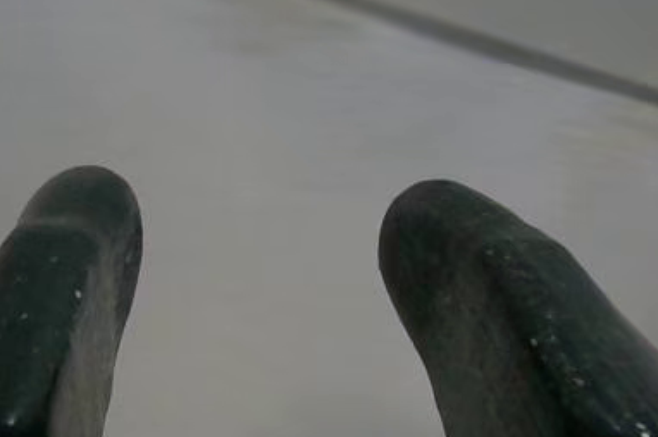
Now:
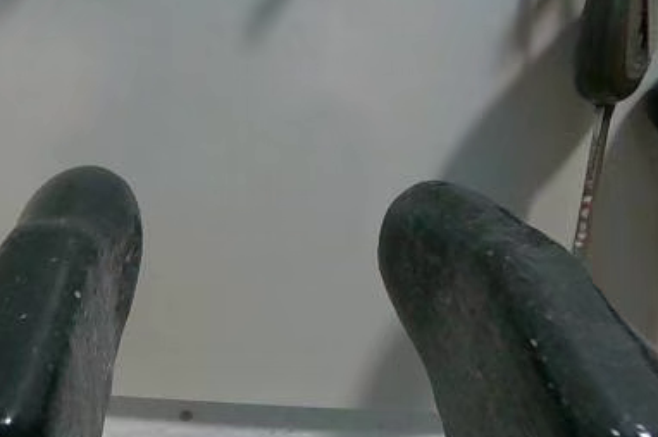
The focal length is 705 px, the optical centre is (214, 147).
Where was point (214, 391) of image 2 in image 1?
[439, 11]
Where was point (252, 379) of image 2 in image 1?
[460, 8]
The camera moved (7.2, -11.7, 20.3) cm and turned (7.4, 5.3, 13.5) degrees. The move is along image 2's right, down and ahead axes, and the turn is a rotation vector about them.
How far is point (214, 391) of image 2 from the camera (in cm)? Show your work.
Same point in image 1: (439, 11)
Lens distortion: small
Corrected for the turn = (439, 11) rotated by (-7.4, -5.3, -13.5) degrees = (340, 66)
Disparity in y = 66 - 391 = -325 px
Pixels from centre = 66 - 147 = -81 px
Depth = (focal length * move down - pixels from centre * move ahead) / disparity = (705 * (-11.7) - (-81) * 20.3) / (-325) = (-8248.5 - (-1644.3)) / (-325) = -6604.2 / (-325) = 20.3 cm
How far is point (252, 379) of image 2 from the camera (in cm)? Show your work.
Same point in image 1: (460, 8)
Lens distortion: small
Corrected for the turn = (460, 8) rotated by (-7.4, -5.3, -13.5) degrees = (358, 59)
Disparity in y = 59 - 379 = -320 px
Pixels from centre = 59 - 147 = -88 px
Depth = (focal length * move down - pixels from centre * move ahead) / disparity = (705 * (-11.7) - (-88) * 20.3) / (-320) = (-8248.5 - (-1786.4)) / (-320) = -6462.1 / (-320) = 20.2 cm
